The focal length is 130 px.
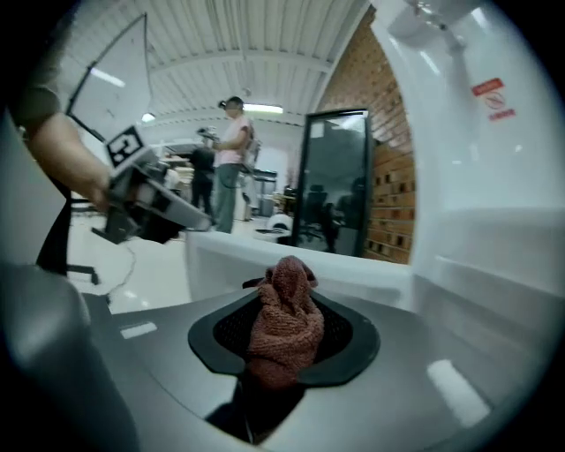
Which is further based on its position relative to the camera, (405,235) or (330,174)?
(330,174)

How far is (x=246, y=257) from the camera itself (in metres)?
0.141

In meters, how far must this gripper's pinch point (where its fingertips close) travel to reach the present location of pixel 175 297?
0.688

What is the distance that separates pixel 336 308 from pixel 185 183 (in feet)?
9.696

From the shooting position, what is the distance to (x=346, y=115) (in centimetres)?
56.2

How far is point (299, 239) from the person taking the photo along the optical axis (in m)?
0.722

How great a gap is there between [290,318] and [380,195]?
0.782 metres

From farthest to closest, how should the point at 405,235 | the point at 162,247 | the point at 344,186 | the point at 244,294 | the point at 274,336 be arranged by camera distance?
the point at 162,247 > the point at 344,186 > the point at 405,235 > the point at 244,294 > the point at 274,336

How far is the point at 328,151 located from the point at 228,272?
720 mm

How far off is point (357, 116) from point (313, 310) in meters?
0.845

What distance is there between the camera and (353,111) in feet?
1.743

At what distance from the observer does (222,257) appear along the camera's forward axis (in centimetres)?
14.7

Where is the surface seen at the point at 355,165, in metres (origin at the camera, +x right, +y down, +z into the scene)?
(0.337, -0.269, 0.569)

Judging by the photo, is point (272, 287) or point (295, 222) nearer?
point (272, 287)

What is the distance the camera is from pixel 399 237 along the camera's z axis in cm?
48.3

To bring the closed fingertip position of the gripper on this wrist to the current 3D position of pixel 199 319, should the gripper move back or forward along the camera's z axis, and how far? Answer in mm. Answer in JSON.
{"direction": "back", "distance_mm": 55}

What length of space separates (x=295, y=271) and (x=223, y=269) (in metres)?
0.101

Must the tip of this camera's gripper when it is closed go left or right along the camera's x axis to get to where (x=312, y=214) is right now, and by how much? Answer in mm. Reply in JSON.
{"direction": "right", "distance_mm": 153}

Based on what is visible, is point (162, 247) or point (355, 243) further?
point (162, 247)

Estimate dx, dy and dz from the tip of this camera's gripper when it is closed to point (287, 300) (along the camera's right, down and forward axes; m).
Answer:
(0.008, -0.001, -0.026)

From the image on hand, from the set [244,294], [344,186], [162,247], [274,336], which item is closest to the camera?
[274,336]

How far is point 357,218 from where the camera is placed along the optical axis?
22.38 inches

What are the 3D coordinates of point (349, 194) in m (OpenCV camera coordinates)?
(0.305, -0.127, 0.591)

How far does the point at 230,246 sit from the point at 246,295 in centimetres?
7.6

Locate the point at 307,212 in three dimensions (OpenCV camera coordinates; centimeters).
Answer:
(12.0, -4.9, 69.9)

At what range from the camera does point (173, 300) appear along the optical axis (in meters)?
0.440

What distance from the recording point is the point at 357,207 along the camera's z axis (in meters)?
0.569
